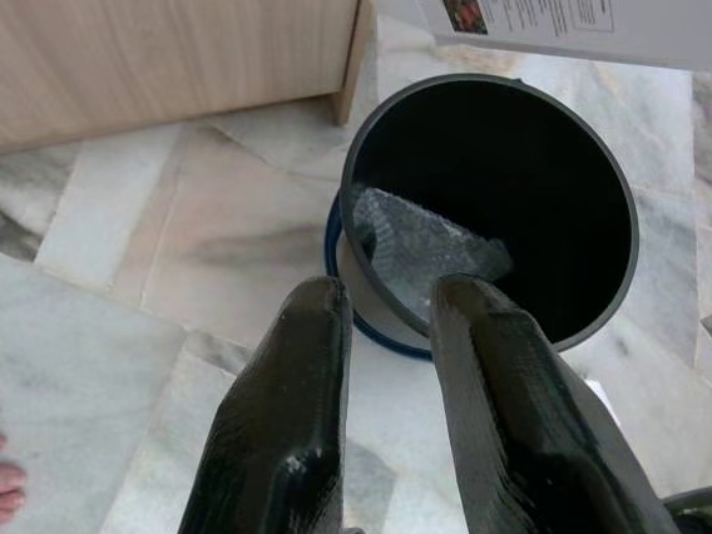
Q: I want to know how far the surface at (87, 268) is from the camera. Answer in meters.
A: Roughly 0.686 meters
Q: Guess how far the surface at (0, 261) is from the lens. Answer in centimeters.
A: Roughly 67.2 centimeters
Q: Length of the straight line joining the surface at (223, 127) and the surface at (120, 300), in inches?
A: Roughly 11.6 inches
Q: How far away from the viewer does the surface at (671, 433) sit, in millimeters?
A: Roughly 768 millimeters
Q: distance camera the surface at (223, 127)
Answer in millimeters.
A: Roughly 773 millimeters
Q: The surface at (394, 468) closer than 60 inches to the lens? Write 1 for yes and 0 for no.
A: 1
